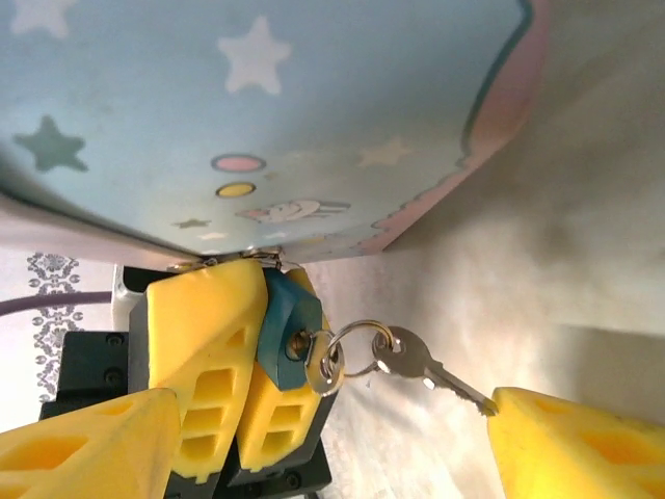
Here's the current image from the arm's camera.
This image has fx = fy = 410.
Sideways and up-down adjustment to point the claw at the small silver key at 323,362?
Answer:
left by 3 millimetres and up by 4 millimetres
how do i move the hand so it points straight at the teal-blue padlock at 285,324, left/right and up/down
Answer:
left by 12 millimetres and up by 14 millimetres
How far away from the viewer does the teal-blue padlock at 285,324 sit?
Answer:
approximately 100 millimetres
